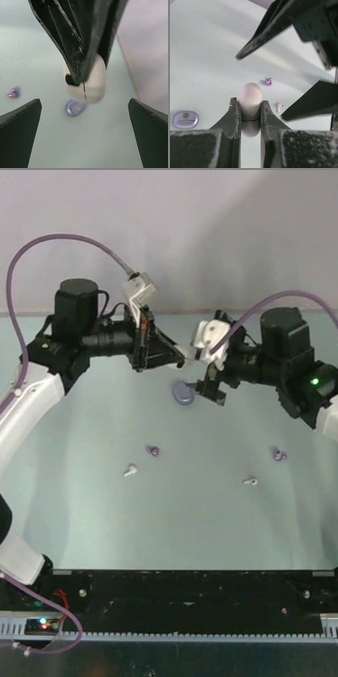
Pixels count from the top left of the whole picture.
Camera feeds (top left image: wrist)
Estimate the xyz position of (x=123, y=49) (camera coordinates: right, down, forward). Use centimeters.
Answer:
(17.0, -14.7, 64.8)

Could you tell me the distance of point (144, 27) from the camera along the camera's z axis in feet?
1.84

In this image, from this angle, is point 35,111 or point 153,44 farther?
point 153,44

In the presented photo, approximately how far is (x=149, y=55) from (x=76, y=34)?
51.6 centimetres

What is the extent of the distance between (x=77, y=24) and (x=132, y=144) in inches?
19.81

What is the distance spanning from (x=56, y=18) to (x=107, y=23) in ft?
0.14

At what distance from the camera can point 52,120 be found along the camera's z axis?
41.5cm

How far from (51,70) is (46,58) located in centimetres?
4.1

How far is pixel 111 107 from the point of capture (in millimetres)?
520

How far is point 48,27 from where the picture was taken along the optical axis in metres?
0.12

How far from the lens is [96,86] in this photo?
137 mm

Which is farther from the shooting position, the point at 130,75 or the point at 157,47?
the point at 130,75

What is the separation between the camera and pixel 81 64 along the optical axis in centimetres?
12.6

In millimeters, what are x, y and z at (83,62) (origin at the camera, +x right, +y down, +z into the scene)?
(0, -17, 124)

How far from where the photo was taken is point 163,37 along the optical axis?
50.6 centimetres

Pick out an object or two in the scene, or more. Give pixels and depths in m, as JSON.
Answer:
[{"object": "white case", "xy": [89, 84], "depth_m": 0.136}]

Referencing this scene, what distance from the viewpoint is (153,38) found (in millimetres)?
536

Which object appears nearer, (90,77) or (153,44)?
(90,77)
